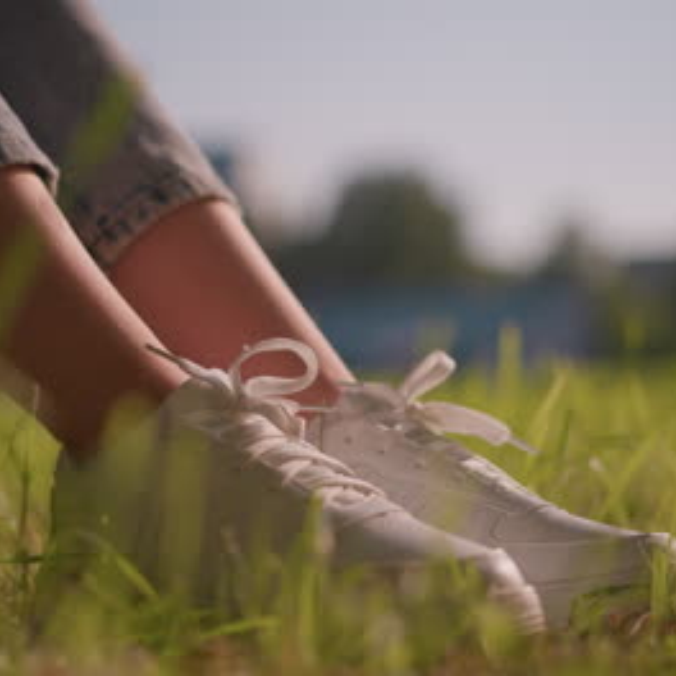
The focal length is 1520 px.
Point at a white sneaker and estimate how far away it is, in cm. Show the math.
Position in the image: (249, 495)
Opposite edges: (60, 464), (536, 597)
Size in pixels = √((536 - 60)² + (597 - 464)²) = 494 px
Real size ≈ 26.1 cm
Depth = focal length × real size / size in pixels = 1520 × 26.1 / 494 = 80.3 cm
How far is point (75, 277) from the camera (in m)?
0.814
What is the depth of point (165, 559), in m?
0.789
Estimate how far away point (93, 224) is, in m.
0.971
